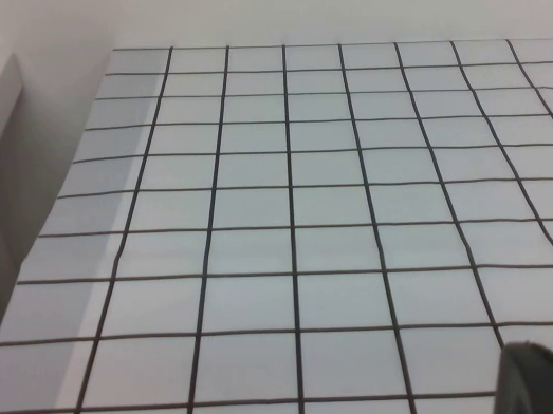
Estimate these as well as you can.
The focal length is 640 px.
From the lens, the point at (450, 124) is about 46.3 cm away.
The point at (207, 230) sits 36.9 cm from the camera.
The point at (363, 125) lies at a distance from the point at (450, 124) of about 6.3 cm.
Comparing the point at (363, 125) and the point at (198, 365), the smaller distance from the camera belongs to the point at (198, 365).
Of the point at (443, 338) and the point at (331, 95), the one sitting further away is the point at (331, 95).
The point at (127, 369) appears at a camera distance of 29.1 cm.
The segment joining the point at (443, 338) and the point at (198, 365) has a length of 11.6 cm.
